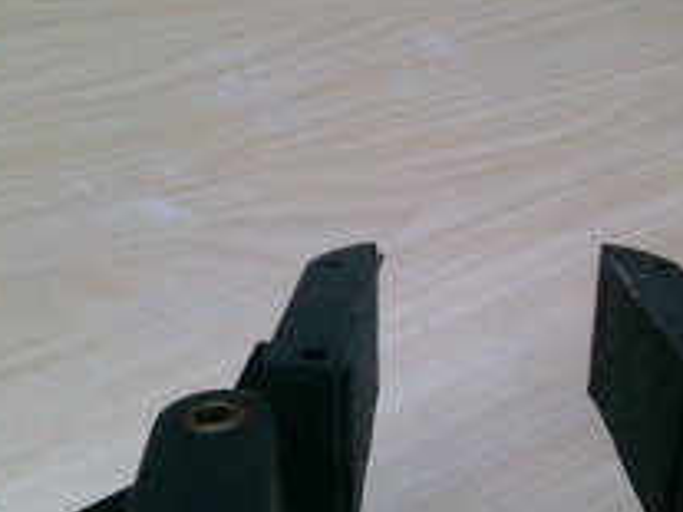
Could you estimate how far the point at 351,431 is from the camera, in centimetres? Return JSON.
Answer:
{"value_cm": 8.2}
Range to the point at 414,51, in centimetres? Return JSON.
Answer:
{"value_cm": 35.4}
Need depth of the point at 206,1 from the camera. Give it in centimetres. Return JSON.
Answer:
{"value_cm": 36.6}
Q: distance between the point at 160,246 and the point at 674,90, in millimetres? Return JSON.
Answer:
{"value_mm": 264}
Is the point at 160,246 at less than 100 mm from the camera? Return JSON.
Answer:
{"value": false}
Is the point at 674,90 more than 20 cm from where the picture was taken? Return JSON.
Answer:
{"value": true}
